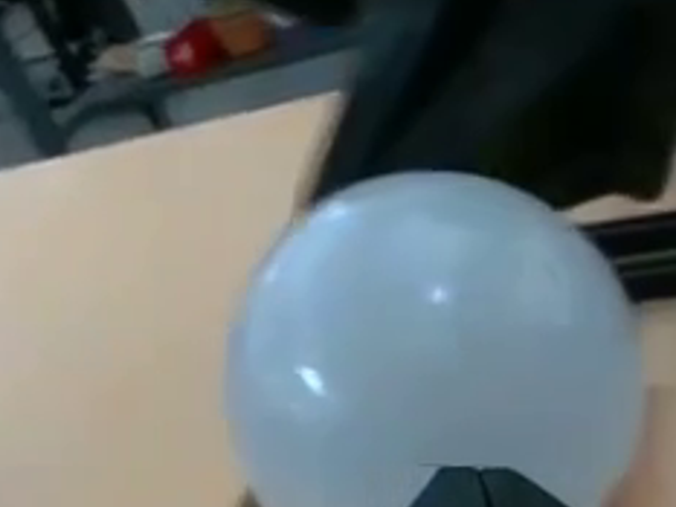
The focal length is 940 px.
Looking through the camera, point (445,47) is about 166 mm away.
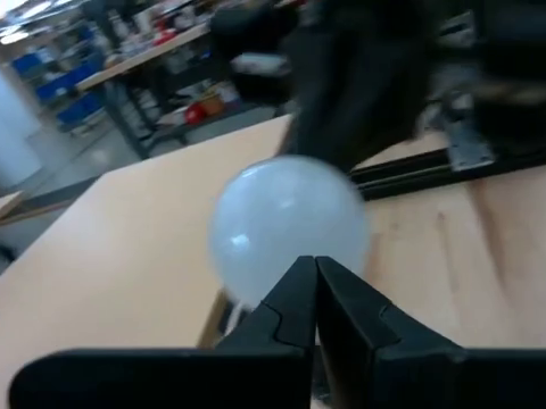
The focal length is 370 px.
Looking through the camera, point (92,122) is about 5458 mm away.
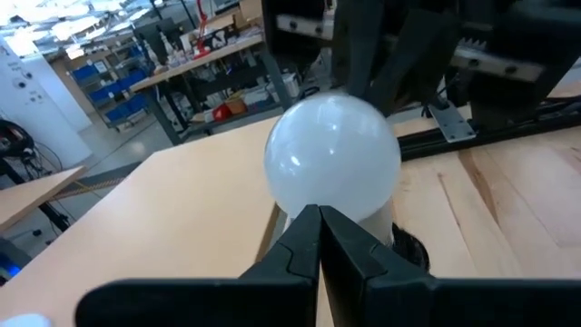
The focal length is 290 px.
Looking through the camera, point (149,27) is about 2405 mm away.
